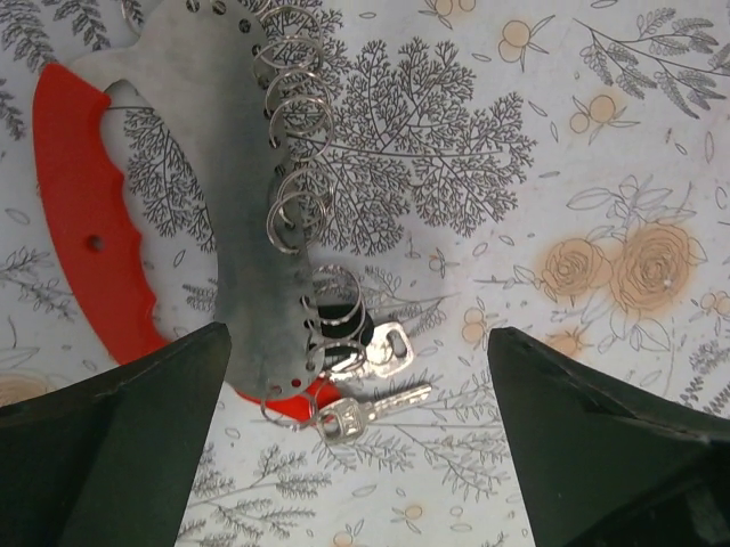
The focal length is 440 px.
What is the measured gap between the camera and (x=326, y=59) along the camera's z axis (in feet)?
0.53

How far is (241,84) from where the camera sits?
0.513 ft

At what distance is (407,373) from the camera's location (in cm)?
19.9

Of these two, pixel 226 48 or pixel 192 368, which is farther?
pixel 226 48

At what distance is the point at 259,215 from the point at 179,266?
0.04 meters

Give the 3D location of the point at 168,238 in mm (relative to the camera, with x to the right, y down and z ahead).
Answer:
(-76, -15, 169)

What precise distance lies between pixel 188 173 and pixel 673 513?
16.7 centimetres

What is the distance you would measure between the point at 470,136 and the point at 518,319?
0.274ft

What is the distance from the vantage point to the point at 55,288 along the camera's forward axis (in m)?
0.17

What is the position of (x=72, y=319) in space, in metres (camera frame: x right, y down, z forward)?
(-0.115, 0.016, 0.171)

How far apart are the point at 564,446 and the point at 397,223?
0.11 meters

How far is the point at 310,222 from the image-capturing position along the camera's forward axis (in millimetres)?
173

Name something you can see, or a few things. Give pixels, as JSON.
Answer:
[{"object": "keyring", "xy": [229, 194]}]

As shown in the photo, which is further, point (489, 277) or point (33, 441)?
point (489, 277)

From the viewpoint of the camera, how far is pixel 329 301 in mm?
185

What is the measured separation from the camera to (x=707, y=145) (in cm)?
19.2

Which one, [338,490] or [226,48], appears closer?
[226,48]

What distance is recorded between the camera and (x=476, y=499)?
0.22m
